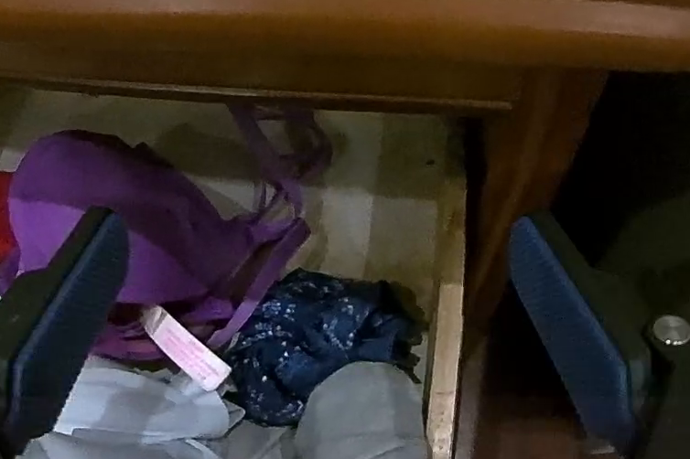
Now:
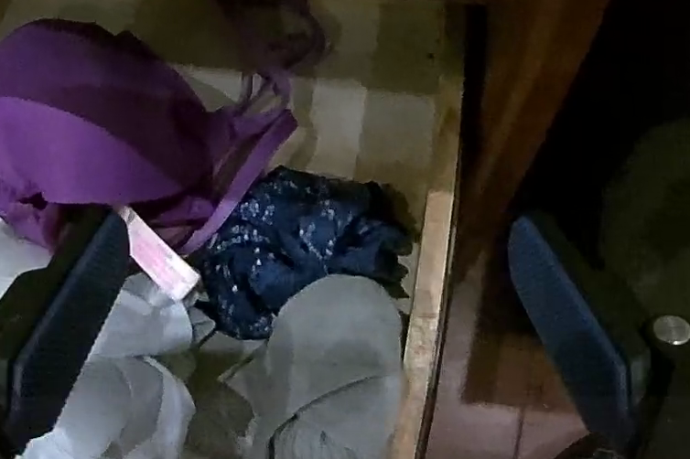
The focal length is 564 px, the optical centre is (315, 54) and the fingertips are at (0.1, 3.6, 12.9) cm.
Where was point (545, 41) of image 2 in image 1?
[538, 145]
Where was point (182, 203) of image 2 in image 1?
[205, 304]
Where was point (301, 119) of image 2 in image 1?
[313, 225]
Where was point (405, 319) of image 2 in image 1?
[425, 396]
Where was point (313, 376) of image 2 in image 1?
[343, 451]
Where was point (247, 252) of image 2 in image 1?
[274, 346]
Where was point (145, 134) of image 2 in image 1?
[170, 238]
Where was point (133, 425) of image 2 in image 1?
out of view
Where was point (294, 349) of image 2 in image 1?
[322, 429]
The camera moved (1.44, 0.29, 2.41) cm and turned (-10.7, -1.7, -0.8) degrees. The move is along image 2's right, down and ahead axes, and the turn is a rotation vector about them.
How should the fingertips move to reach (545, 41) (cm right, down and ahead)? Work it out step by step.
Match in image 1: (538, 145)
Lens distortion: too large to triangulate
Estimated depth: about 17.6 cm
Right of the camera: about 7.6 cm
Down from the camera: about -0.4 cm
From the fingertips = (right, down, depth) - fingertips = (7.6, -0.4, 17.6) - (0.1, 3.6, 12.9) = (7.5, -4.0, 4.7) cm
Between the fingers? no
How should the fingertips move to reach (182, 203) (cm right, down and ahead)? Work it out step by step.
Match in image 1: (205, 304)
Lens distortion: too large to triangulate
Estimated depth: about 26.2 cm
Right of the camera: about -6.5 cm
Down from the camera: about 7.2 cm
From the fingertips = (right, down, depth) - fingertips = (-6.5, 7.2, 26.2) - (0.1, 3.6, 12.9) = (-6.6, 3.6, 13.3) cm
Between the fingers? no
